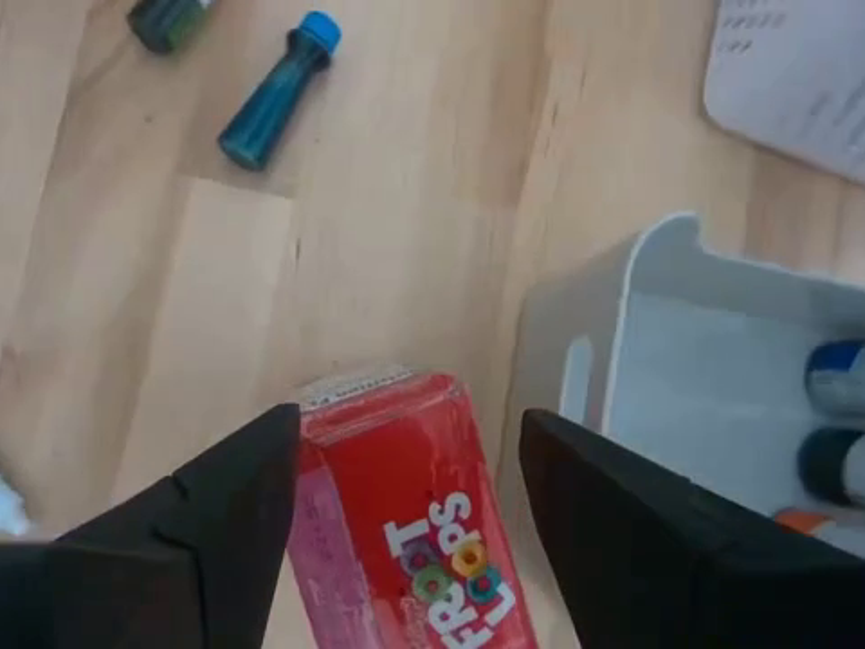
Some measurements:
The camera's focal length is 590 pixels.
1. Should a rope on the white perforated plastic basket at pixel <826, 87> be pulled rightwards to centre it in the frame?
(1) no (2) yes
(1) no
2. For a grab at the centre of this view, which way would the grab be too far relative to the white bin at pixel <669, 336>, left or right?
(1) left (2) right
(1) left
